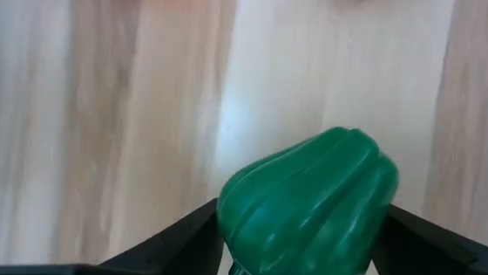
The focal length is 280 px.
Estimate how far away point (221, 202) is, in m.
0.085
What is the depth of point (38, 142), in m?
0.136
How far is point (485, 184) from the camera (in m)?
0.112
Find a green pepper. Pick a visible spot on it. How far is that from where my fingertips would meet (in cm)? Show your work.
Where the fingertips would meet: pixel (292, 209), depth ≈ 11.0 cm
Green pepper: pixel (304, 201), depth ≈ 7.5 cm
Ahead = object depth − fingertip depth = 7.5 − 11.0 = -3.5 cm
Right of the fingertips ≈ 0.0 cm
Down from the fingertips ≈ -0.8 cm
Distance = √(ahead² + right² + down²) = √((-3.5)² + 0.0² + (-0.8)²) = 3.6 cm
